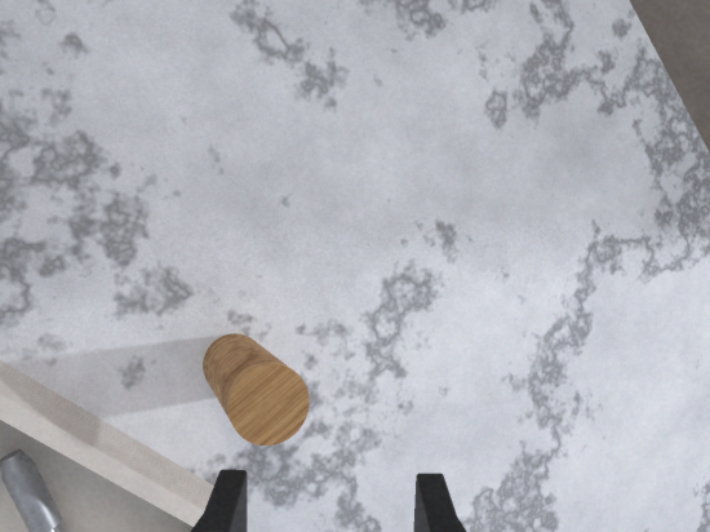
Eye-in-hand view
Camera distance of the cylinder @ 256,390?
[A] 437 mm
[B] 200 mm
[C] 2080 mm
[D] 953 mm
B
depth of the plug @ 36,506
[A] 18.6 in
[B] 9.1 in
B
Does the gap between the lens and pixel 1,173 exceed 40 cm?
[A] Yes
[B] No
B
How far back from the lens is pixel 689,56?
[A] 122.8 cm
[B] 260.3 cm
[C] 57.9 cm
C
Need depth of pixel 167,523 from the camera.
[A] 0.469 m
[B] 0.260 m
B
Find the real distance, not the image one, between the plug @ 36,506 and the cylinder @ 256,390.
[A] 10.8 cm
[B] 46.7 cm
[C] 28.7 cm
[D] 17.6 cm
A
